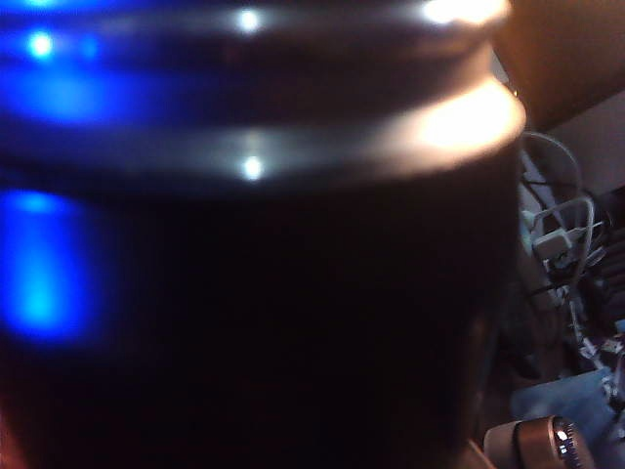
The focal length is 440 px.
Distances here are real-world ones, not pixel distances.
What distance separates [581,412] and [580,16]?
35.5 centimetres

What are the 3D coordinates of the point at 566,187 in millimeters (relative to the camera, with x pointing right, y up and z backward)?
(509, 94, -913)

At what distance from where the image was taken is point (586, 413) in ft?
1.296

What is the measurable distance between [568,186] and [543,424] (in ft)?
2.307

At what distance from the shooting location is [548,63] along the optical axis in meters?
0.410

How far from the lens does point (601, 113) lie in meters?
0.901

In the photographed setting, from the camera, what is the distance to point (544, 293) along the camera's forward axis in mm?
647

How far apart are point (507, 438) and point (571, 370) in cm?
39.9

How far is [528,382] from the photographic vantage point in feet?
1.519

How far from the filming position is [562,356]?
667mm

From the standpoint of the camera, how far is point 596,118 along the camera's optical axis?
0.906 m

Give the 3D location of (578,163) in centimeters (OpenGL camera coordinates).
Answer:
(53.1, 14.1, -91.0)

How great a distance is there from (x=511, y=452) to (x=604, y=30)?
359 mm

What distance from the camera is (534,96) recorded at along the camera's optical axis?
0.413 metres

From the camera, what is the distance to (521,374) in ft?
1.494

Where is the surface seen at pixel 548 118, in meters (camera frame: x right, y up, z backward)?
(0.208, 0.103, -0.404)
